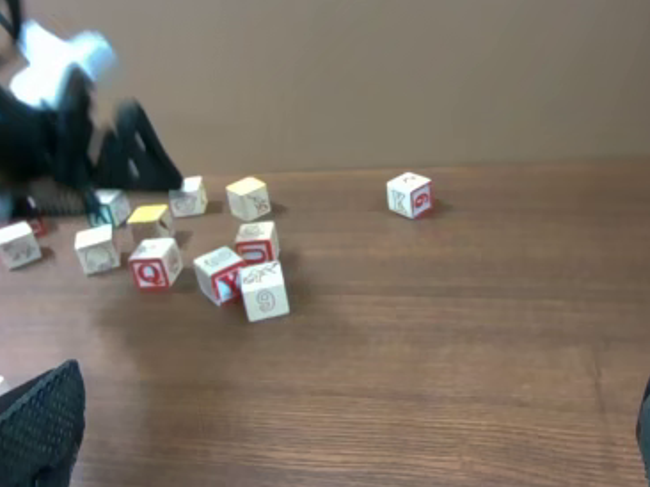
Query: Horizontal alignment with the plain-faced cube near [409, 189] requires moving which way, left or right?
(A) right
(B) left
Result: (A) right
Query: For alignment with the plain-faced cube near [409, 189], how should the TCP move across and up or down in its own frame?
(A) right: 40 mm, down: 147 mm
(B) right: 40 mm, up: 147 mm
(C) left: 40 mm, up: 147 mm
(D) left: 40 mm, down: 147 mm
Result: (A) right: 40 mm, down: 147 mm
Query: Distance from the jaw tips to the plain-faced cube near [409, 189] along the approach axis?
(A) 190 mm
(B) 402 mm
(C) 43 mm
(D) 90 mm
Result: (B) 402 mm
